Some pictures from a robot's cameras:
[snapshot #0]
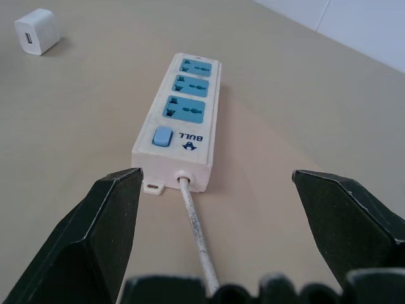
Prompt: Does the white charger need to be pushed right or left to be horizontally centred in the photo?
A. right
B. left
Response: A

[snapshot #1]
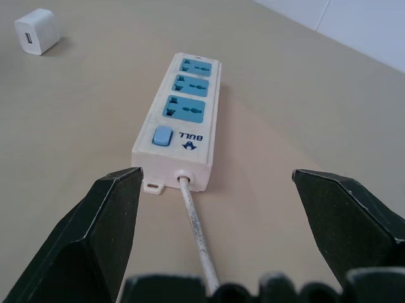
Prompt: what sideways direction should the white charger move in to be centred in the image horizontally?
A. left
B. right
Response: B

